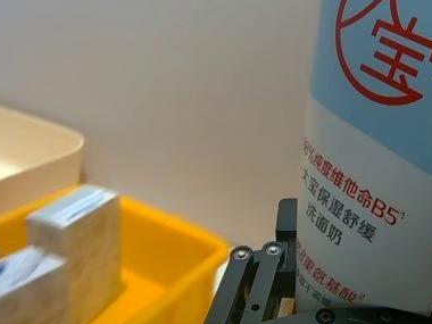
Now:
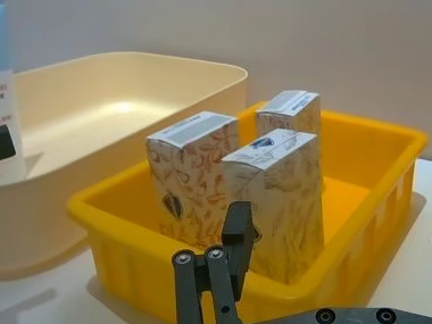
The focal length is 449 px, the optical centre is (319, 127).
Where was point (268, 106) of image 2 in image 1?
[46, 209]
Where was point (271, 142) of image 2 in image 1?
[1, 271]
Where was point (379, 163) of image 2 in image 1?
[184, 267]
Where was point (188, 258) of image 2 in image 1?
on the gripper
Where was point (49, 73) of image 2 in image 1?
out of view
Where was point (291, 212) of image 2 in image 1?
out of view
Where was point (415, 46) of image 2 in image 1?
[250, 141]
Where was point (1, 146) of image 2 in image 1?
out of view
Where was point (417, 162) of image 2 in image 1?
hidden
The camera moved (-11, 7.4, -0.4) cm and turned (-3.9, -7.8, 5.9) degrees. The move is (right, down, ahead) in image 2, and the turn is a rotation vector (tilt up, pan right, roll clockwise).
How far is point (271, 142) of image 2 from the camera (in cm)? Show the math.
In image 1: (1, 271)
Lens distortion: small
With the camera's turn undone = (1, 271) rotated by (3.9, 7.8, -5.9) degrees = (103, 254)
Shift in x = 103 - 271 = -168 px
Pixels from centre = 103 - 319 = -216 px
Depth = (focal length * move right - pixels from centre * move ahead) / shift = (449 * (-11) - (-216) * (-0.4)) / (-168) = (-4939 - 86.4) / (-168) = -5025.4 / (-168) = 29.9 cm
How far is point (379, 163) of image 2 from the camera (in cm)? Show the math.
In image 1: (184, 267)
Lens distortion: small
With the camera's turn undone = (184, 267) rotated by (3.9, 7.8, -5.9) degrees = (263, 240)
Shift in x = 263 - 379 = -116 px
Pixels from centre = 263 - 319 = -56 px
Depth = (focal length * move right - pixels from centre * move ahead) / shift = (449 * (-11) - (-56) * (-0.4)) / (-116) = (-4939 - 22.4) / (-116) = -4961.4 / (-116) = 42.8 cm
